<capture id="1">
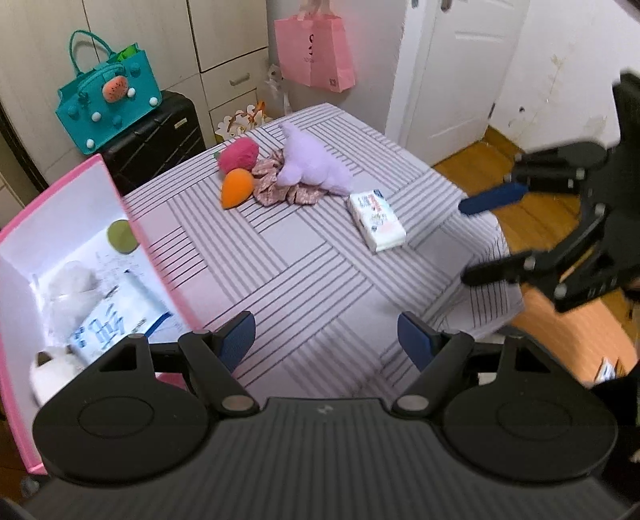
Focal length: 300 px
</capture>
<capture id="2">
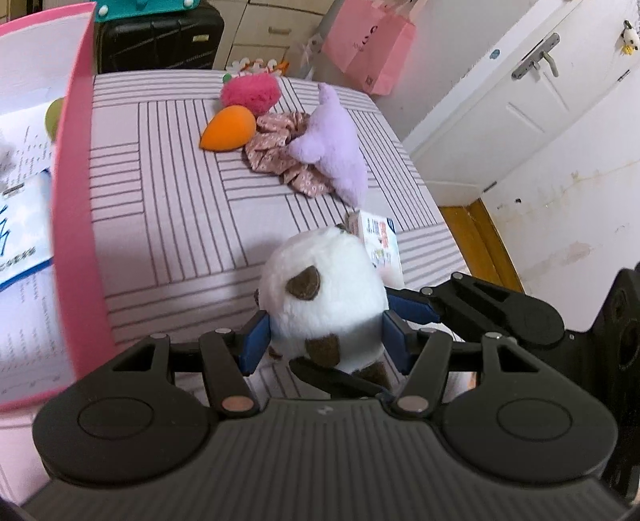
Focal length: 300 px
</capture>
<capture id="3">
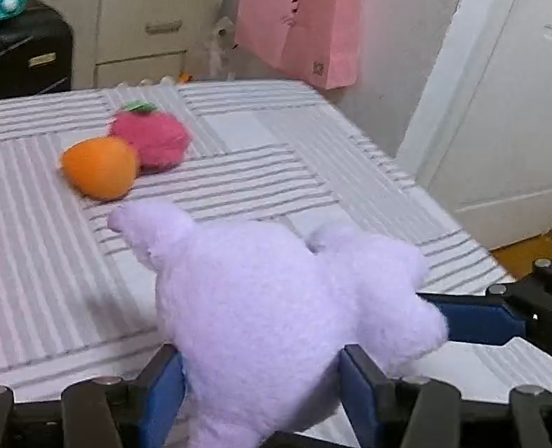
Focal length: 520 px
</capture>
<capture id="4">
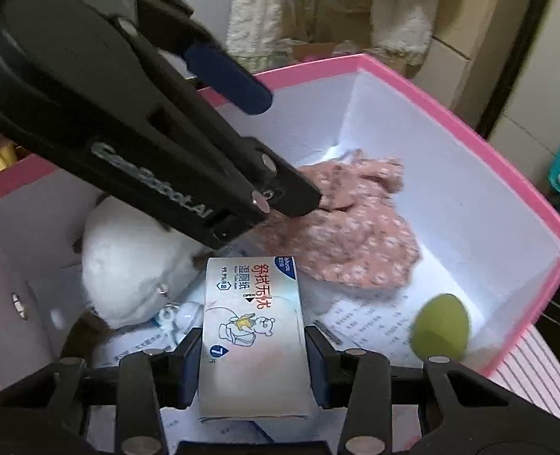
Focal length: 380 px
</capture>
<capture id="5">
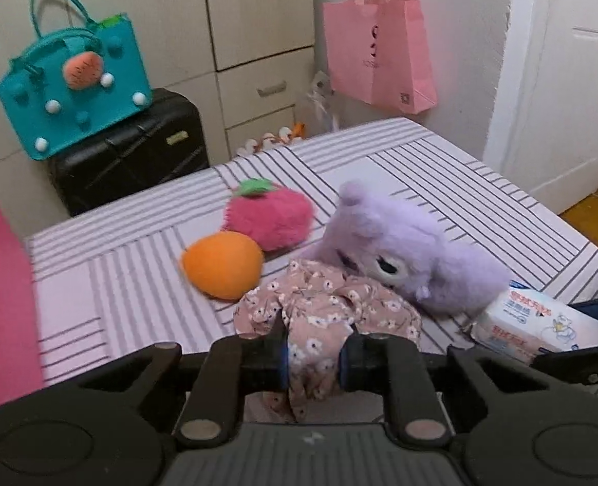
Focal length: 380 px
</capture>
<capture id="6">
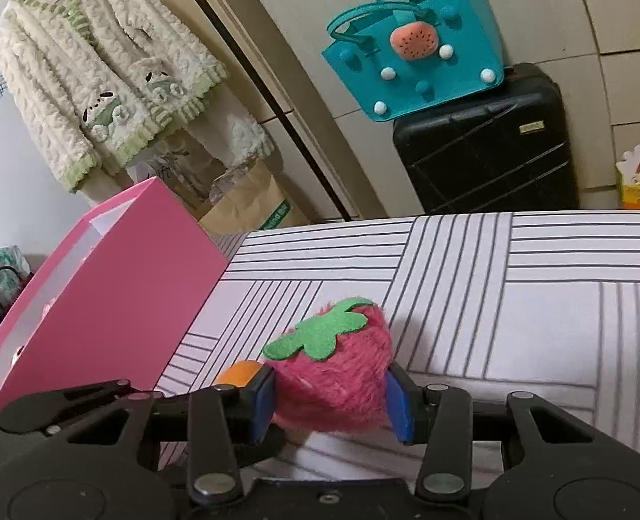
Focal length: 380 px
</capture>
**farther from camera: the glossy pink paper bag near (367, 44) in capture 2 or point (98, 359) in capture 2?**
the glossy pink paper bag near (367, 44) in capture 2

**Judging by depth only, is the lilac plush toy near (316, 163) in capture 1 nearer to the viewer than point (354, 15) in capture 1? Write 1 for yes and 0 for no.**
1

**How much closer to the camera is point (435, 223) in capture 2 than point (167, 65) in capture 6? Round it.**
57 centimetres

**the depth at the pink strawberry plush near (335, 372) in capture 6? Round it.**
~13 centimetres

